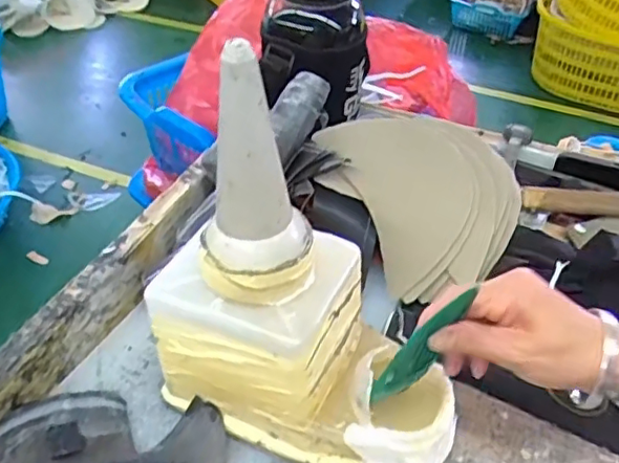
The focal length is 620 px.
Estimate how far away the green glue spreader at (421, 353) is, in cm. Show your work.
Endpoints: (475, 285), (378, 402)
Actual size ≈ 9.3 cm
Size in pixels = sqrt((475 - 378)^2 + (402 - 285)^2) = 152 px
Distance from the camera = focal length * actual size / size in pixels = 620 * 9.3 / 152 = 37.9 cm
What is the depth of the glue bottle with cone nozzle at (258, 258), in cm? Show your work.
Endpoints: (235, 39), (311, 429)
Actual size ≈ 25.1 cm
Size in pixels = sqrt((311 - 235)^2 + (429 - 39)^2) = 397 px
Distance from the camera = focal length * actual size / size in pixels = 620 * 25.1 / 397 = 39.2 cm
